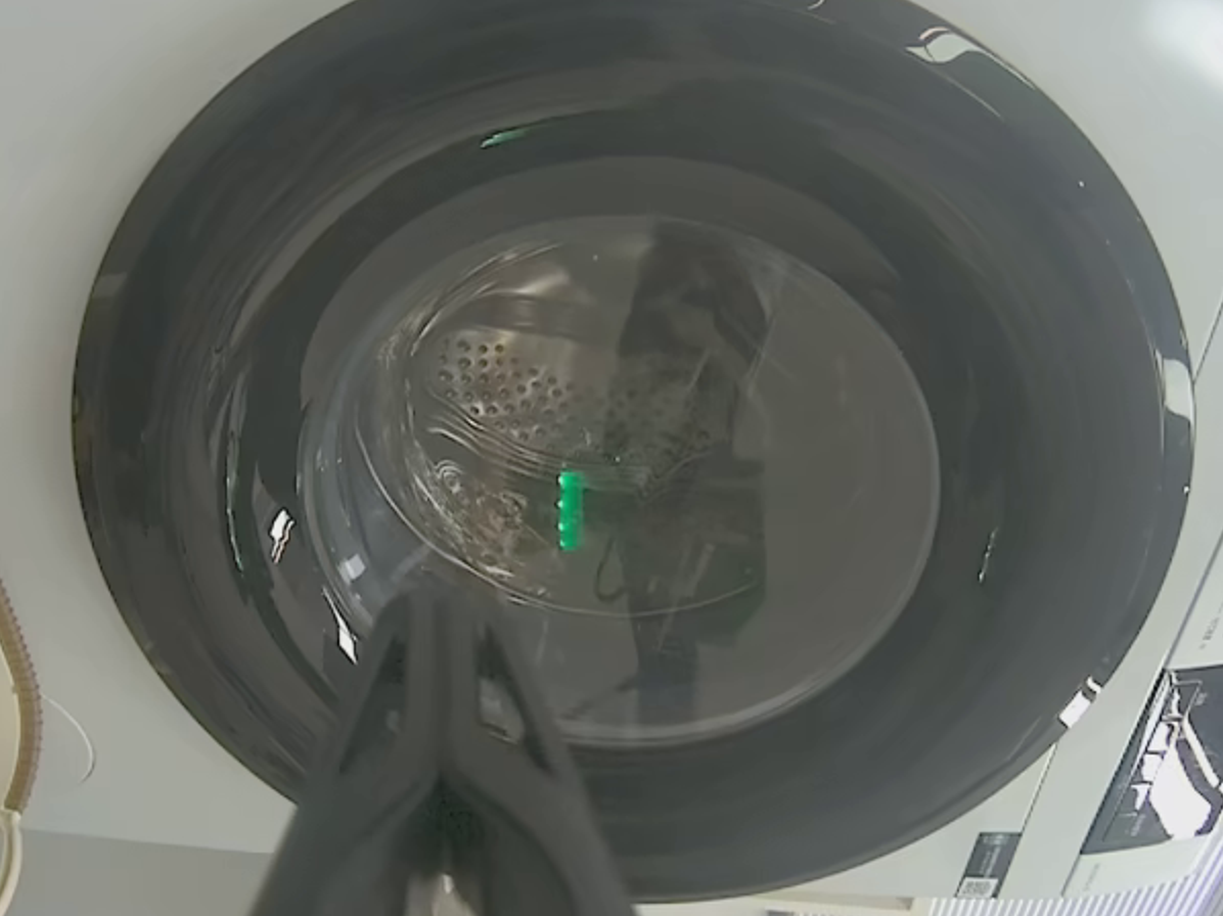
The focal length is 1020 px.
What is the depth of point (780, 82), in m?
0.342
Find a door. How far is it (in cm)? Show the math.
Position in the image: (1001, 399)
Edge pixels: (104, 255), (1162, 557)
Span in pixels = √((1162 - 104)² + (557 - 255)²) = 1100 px
Actual span ≈ 45.1 cm
Depth = focal length · actual span / span in pixels = 1020 · 45.1 / 1100 = 41.8 cm
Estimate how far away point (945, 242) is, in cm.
37.8
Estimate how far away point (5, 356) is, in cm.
46.6
